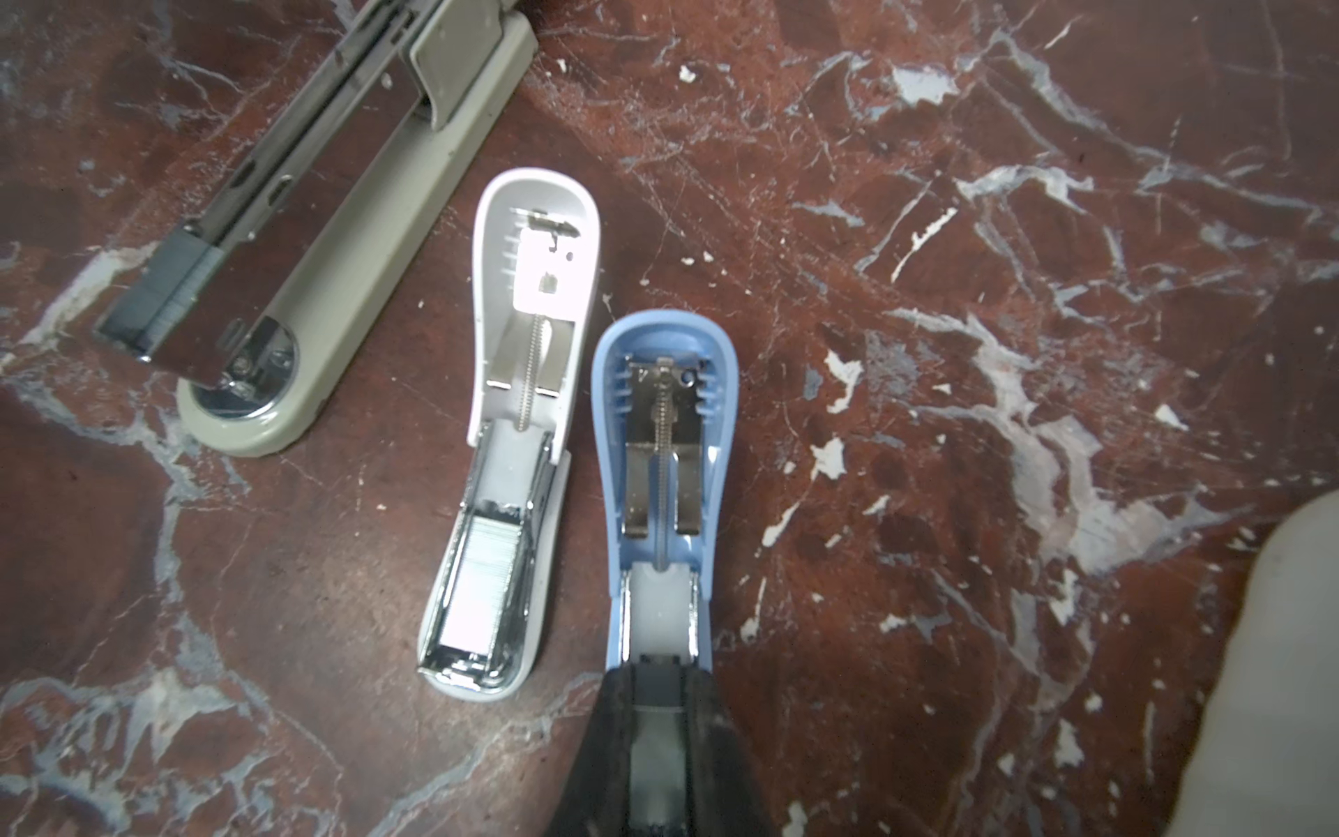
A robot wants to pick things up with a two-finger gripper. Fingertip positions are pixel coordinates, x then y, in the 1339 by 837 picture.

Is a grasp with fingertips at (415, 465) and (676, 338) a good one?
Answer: Yes

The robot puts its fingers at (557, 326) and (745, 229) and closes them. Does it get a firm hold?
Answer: No

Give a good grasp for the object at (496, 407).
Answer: [[442, 448], [616, 476]]

